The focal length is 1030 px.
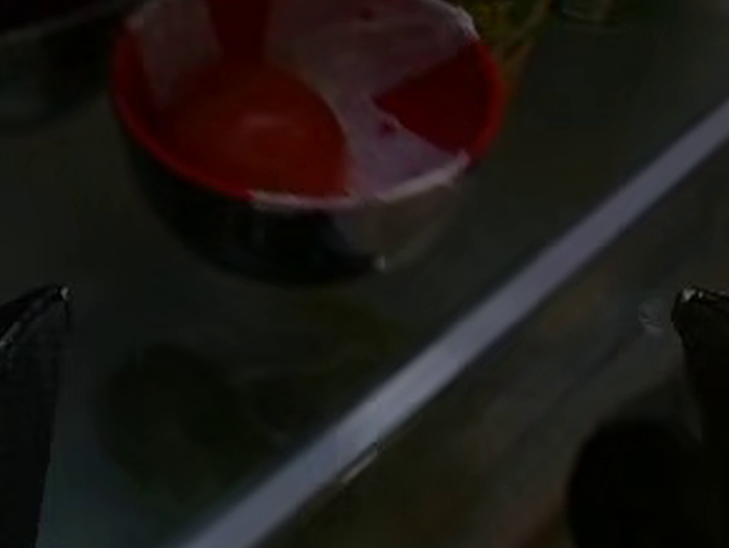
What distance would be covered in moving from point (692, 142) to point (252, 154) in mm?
216

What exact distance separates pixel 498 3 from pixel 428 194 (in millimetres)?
98

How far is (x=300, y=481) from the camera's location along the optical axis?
35.4 centimetres

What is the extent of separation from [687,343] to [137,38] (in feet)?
0.87

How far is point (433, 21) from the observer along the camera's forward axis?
0.37 m

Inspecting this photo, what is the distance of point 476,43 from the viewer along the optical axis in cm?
36.0

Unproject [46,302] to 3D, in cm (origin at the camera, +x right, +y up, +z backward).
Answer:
(-3.3, -0.3, -10.4)

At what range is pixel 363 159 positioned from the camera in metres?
0.38

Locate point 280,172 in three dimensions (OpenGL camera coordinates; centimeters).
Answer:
(-2.9, 3.5, -35.3)

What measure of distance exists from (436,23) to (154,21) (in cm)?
10.2

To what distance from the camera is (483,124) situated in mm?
345

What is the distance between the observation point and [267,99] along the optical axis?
0.37 meters

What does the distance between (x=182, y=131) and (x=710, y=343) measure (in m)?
0.27

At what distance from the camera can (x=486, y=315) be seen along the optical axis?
0.39 metres

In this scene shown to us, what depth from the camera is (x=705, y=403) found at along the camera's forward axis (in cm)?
10.8

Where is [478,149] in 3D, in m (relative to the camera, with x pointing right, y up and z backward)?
(0.036, 0.040, -0.326)

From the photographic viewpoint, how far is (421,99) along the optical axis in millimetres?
387
